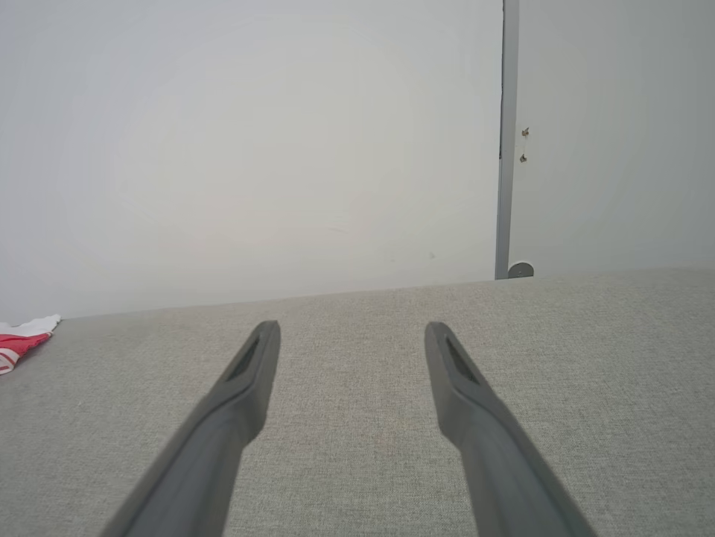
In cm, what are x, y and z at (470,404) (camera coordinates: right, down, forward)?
(2.4, 2.9, 8.0)

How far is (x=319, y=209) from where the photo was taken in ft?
1.837

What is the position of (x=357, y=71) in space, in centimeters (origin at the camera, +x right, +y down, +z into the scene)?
(0.0, -25.6, 47.4)

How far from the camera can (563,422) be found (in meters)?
0.231

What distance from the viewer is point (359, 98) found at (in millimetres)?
488

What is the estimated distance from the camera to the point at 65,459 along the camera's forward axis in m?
0.260

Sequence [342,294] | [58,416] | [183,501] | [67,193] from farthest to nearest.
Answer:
[67,193], [342,294], [58,416], [183,501]

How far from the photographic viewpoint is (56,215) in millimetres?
579

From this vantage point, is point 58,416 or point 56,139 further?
point 56,139

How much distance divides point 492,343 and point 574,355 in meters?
0.059

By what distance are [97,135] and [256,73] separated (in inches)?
10.19

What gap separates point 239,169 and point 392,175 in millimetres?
226

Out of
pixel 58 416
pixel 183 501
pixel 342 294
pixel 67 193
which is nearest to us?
pixel 183 501

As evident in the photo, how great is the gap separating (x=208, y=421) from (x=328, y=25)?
50.4 centimetres

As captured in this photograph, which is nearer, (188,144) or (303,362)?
(303,362)

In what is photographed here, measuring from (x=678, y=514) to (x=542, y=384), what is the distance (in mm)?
96

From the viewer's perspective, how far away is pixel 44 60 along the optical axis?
0.474 m

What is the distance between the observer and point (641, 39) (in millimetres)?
480

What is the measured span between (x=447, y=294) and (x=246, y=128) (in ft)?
1.176

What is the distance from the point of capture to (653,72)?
49.7cm

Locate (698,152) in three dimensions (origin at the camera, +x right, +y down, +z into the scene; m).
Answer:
(0.507, -0.173, 0.539)

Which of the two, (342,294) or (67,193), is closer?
(342,294)

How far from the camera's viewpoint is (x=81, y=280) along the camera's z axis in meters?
0.631
